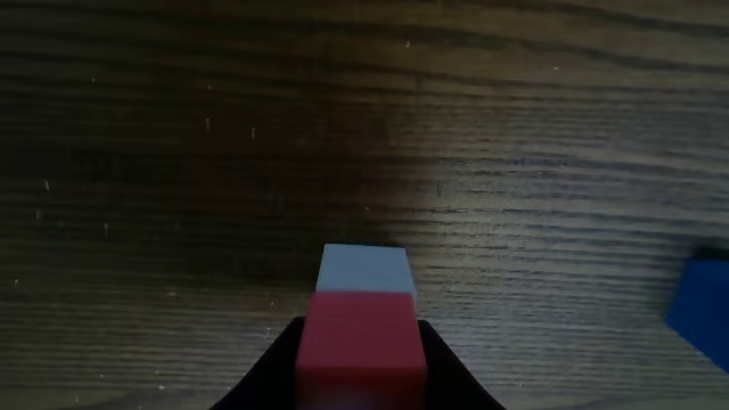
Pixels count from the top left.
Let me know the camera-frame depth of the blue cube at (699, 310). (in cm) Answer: ~11.6 centimeters
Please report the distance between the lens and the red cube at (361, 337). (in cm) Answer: ~7.8 centimeters
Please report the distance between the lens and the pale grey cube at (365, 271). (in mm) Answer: ~104 millimeters
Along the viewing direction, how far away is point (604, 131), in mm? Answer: ~108 millimeters
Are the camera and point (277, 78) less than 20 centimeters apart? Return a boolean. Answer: true
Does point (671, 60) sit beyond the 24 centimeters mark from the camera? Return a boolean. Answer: false
